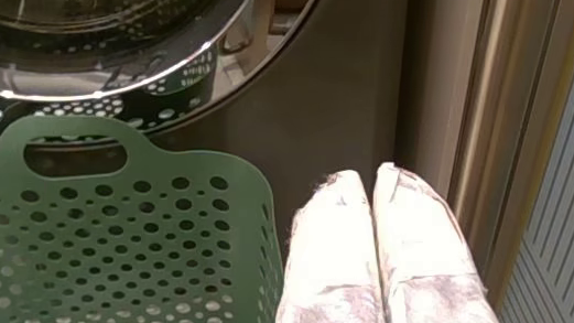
Prompt: Say how far pixel 562,268 is from pixel 100,184. Report lengths in mm. Roughly is fine. Don't use digits.
Response: four hundred seventy-seven millimetres

Prompt: Say how far pixel 141,241 is from pixel 26,3. Report lengths in mm. Roughly is fine. Don't use digits.
Response: two hundred seventy-four millimetres

Prompt: Say how far pixel 156,310 is from pixel 442,12. Report lengths in mm. Roughly is fine. Don't use digits.
Response: four hundred seventy-five millimetres

